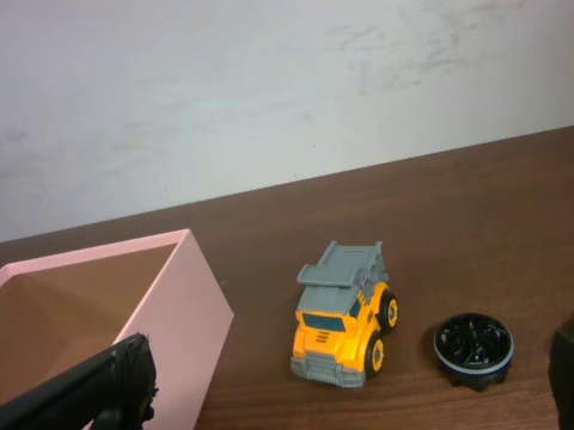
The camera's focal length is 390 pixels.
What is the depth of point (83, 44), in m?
0.55
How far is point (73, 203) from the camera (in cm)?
67.5
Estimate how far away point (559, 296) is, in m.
0.30
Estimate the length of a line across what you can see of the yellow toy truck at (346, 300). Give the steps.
True size ≈ 10.5 cm
Endpoints: (340, 386), (351, 247)
Size in pixels = √((351 − 340)² + (386 − 247)²) = 139 px
